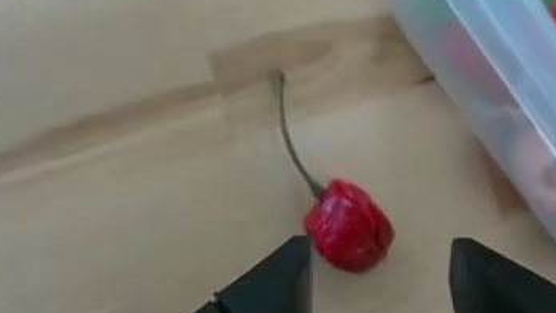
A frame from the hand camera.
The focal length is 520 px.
The depth at the stemmed red cherry at (348, 226) is 130mm.
Compared with the fingertips, the stemmed red cherry at (348, 226) sits off to the side by 7mm to the left.
